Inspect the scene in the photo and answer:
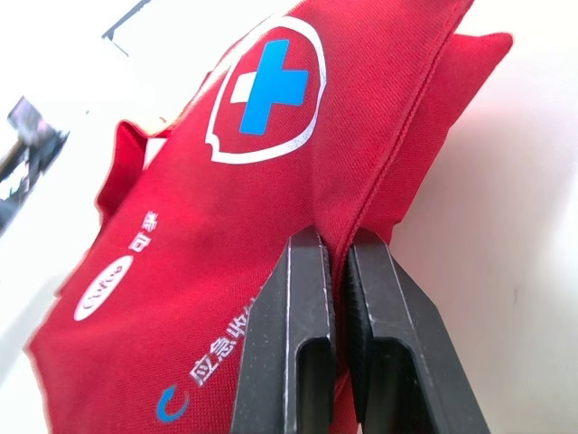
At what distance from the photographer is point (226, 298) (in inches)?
4.09

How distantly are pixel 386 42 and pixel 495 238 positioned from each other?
0.06m

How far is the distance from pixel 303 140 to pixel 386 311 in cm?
6.6

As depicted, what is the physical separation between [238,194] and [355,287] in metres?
0.07

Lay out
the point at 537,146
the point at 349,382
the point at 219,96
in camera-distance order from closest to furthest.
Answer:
the point at 349,382
the point at 537,146
the point at 219,96

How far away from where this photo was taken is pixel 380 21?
91mm

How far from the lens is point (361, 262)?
70 mm

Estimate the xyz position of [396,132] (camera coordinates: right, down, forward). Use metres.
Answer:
(0.023, -0.019, 0.078)

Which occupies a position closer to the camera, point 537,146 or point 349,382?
point 349,382

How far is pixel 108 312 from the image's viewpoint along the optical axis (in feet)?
0.47

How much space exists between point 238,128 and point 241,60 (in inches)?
1.26

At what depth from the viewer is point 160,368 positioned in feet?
0.33

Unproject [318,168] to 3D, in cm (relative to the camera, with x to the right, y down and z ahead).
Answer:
(0.7, -1.3, 9.6)

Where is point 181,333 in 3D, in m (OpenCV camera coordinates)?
(-0.033, 0.034, 0.104)

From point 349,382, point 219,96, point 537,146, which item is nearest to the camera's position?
point 349,382

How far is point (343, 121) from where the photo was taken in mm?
90

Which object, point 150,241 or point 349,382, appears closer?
point 349,382

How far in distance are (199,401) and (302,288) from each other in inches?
1.90

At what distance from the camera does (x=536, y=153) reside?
108 mm

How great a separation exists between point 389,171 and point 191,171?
9.7 centimetres

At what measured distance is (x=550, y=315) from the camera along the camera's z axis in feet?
0.29

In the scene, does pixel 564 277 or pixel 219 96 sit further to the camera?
pixel 219 96

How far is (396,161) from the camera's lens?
86 millimetres
